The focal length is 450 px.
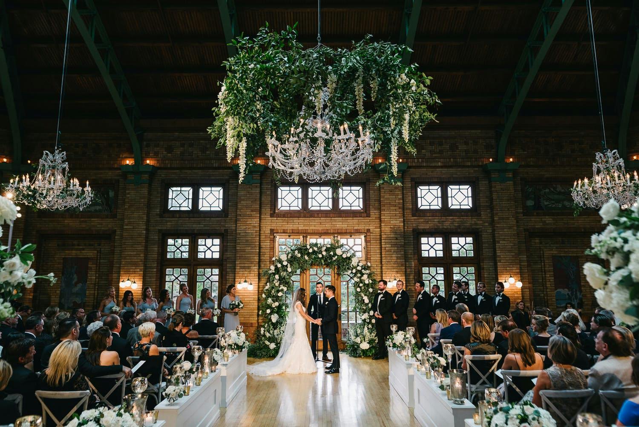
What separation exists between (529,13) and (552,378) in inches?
396

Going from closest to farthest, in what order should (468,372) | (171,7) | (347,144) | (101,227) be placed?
(468,372) → (347,144) → (171,7) → (101,227)

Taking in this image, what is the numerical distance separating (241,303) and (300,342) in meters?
2.27

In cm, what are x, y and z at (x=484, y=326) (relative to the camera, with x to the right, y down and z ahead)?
(185, 126, 507)

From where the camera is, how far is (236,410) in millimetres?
6336

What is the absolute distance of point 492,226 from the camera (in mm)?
12359

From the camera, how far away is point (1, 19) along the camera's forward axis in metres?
10.5

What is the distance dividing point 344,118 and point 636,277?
3.96 m

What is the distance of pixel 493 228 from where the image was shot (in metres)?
12.2

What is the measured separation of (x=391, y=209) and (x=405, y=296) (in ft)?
8.81

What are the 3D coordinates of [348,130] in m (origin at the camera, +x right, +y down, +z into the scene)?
(0.40, -1.16, 6.37)

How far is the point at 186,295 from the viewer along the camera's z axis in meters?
11.1

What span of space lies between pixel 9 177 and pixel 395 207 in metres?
10.5

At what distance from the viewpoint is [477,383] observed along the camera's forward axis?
490 cm

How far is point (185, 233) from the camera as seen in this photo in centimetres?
1256

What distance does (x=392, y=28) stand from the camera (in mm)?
11203

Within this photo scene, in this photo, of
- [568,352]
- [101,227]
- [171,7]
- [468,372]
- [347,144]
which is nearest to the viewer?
[568,352]

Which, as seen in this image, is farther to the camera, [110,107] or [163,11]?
[110,107]

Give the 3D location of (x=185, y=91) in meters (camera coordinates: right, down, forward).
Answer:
(-3.76, -3.40, 12.65)

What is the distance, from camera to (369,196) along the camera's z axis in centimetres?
1263

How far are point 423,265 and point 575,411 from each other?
30.2ft

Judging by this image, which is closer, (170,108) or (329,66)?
(329,66)

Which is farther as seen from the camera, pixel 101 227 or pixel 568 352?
pixel 101 227
